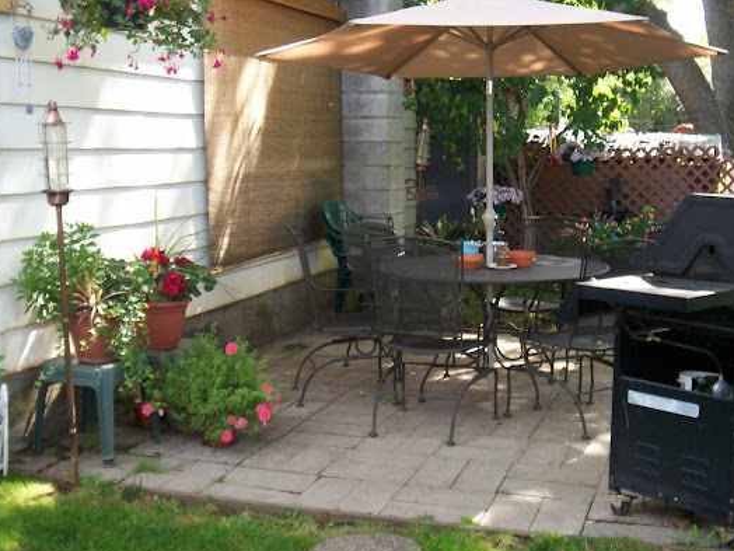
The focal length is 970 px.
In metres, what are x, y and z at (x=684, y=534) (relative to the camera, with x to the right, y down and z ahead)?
(1.20, 0.98, 3.68)

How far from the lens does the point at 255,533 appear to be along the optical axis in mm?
3788

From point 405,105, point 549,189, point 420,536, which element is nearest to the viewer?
point 420,536

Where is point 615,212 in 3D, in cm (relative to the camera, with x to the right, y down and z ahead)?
(262, -66, 1015)

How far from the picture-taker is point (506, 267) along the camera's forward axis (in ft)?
18.2

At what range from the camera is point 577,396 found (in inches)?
200

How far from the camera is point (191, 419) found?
15.7 feet

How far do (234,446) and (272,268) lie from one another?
252 centimetres

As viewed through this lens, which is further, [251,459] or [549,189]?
[549,189]

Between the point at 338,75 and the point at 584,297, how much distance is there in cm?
516

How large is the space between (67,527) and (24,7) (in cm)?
235

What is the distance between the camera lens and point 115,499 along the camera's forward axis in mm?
4111

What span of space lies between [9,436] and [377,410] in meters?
1.87

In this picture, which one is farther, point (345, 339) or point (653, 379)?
point (345, 339)

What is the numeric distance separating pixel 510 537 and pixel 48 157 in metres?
2.43

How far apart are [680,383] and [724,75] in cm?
755

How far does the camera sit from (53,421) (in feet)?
15.9

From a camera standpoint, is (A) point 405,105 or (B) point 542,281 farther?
(A) point 405,105

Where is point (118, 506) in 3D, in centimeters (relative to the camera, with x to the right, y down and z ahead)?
(-102, 95, 405)

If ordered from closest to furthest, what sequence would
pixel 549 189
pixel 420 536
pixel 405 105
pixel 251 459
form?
1. pixel 420 536
2. pixel 251 459
3. pixel 405 105
4. pixel 549 189

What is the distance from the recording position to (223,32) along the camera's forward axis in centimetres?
636

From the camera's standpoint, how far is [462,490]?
4247mm

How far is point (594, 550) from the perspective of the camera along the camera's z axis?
3.55 m
